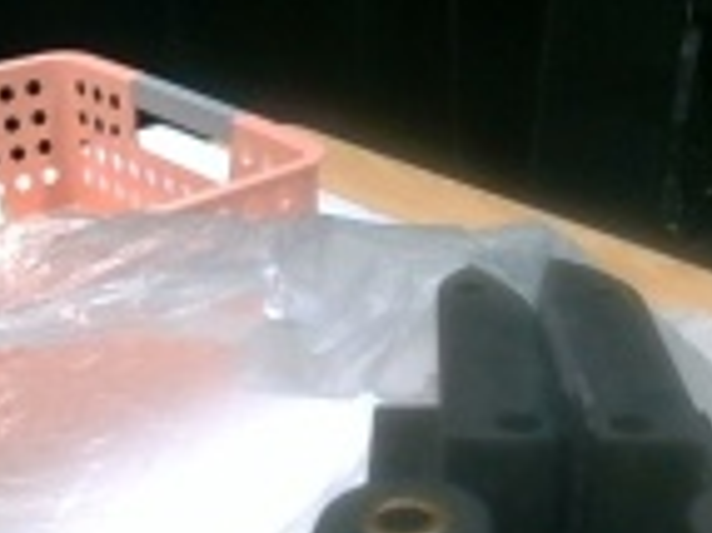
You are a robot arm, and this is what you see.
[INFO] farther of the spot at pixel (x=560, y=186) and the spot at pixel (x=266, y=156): spot at pixel (x=560, y=186)
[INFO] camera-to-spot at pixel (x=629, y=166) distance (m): 1.77
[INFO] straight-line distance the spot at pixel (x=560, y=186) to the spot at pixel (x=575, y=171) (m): 0.04
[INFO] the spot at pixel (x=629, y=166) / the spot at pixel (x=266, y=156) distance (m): 1.41
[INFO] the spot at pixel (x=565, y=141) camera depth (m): 1.67
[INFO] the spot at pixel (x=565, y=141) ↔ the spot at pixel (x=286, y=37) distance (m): 0.45
